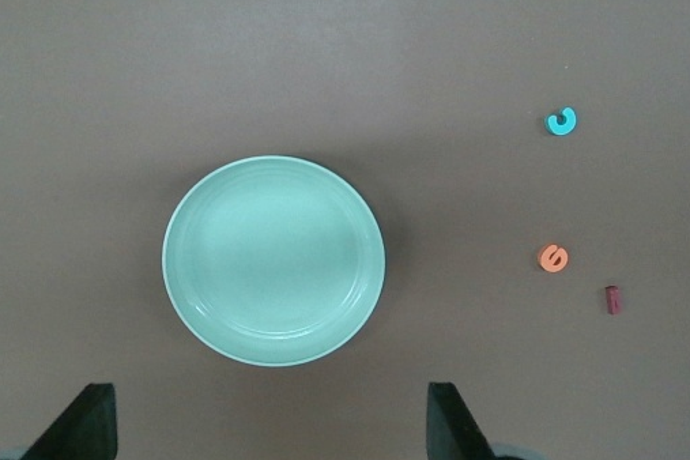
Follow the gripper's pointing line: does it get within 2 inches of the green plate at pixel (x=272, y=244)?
yes
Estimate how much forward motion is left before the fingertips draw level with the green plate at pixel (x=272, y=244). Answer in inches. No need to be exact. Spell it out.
thirteen inches
